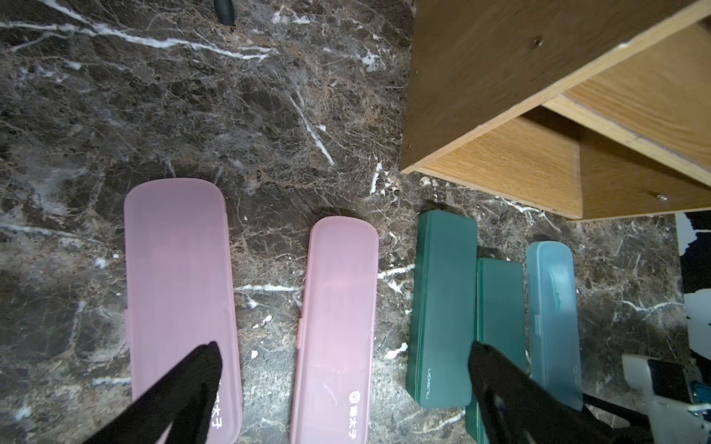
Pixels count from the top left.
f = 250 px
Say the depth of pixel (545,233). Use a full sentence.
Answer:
The estimated depth of pixel (545,233) from the camera is 0.383m.
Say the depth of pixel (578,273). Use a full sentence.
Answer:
The estimated depth of pixel (578,273) from the camera is 0.396m.
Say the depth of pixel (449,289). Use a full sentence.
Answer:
The estimated depth of pixel (449,289) from the camera is 0.280m.
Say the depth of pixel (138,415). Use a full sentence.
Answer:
The estimated depth of pixel (138,415) from the camera is 0.062m.
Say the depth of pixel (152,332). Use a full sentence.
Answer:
The estimated depth of pixel (152,332) from the camera is 0.194m.
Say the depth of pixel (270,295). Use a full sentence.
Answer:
The estimated depth of pixel (270,295) from the camera is 0.244m.
